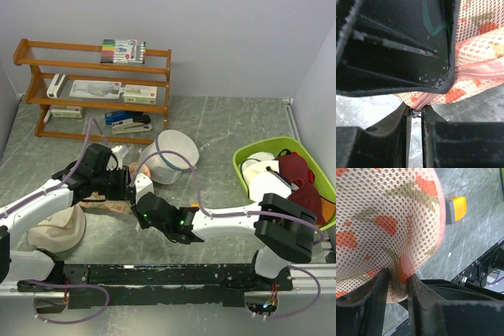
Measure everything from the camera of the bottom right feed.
Operator: How far is it, along the gripper's heading, from the fingertips to the yellow block located at x=456, y=209? [cm]
Robot: About 15.9 cm.
Operator: How far do I shift left or right to line up with the laundry bag located at x=343, y=224? [cm]
Robot: Left: 4.4 cm.
Operator: From the jaws, how far left or right is the yellow block located at x=456, y=209? [cm]
Robot: Right: 10.1 cm.
Operator: What's the forward offset of the laundry bag located at x=343, y=224 from the fingertips along the tool axis? [cm]
Robot: About 1.5 cm.
